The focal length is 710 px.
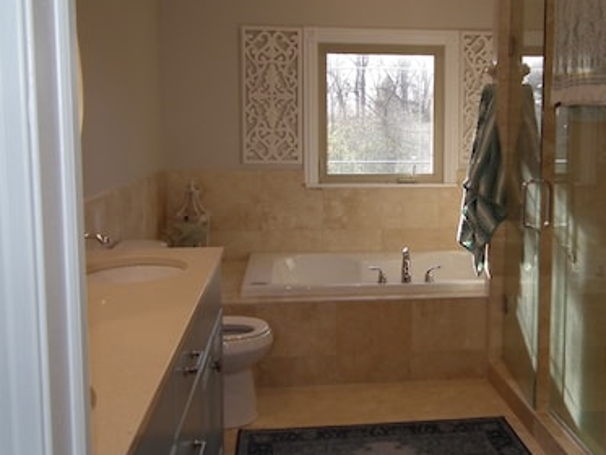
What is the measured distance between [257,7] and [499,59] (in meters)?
1.87

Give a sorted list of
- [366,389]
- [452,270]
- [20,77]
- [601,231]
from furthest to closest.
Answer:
[452,270], [366,389], [601,231], [20,77]

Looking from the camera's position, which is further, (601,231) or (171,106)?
(171,106)

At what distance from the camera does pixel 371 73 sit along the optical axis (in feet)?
15.7

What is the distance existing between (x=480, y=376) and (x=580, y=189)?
1.53m

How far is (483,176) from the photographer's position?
349cm

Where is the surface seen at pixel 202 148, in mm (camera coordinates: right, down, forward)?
(-658, -527, 4808)

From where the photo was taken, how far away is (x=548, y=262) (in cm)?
309

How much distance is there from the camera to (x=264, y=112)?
478 cm

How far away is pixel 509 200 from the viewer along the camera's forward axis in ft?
11.6

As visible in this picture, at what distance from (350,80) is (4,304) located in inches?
172

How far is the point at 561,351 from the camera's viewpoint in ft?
9.74

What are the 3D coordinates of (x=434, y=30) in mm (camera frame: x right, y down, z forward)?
(887, -1334, 4672)

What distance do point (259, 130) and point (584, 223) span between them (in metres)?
2.62

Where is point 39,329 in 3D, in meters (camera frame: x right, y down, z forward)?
(-0.21, 0.08, 0.60)

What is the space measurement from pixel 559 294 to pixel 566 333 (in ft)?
0.55

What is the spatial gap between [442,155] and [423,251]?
0.67 m

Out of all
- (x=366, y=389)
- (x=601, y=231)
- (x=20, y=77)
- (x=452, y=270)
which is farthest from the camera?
(x=452, y=270)

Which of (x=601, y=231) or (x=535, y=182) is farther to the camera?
(x=535, y=182)

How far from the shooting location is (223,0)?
15.3ft

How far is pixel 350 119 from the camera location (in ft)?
15.8

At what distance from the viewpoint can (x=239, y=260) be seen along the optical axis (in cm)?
479
